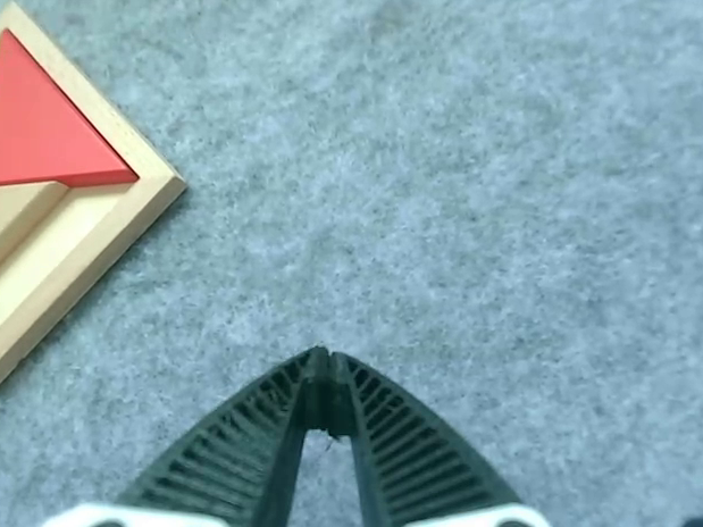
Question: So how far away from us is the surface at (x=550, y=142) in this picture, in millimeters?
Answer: 148 mm.

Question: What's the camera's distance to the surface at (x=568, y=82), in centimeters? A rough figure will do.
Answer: 15 cm.

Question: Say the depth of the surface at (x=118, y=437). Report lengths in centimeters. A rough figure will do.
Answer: 16 cm.

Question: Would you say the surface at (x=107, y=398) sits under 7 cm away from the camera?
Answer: No.

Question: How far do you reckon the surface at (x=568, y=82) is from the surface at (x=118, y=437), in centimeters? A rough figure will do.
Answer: 17 cm.

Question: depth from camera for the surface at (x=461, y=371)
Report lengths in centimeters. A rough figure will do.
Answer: 14 cm.

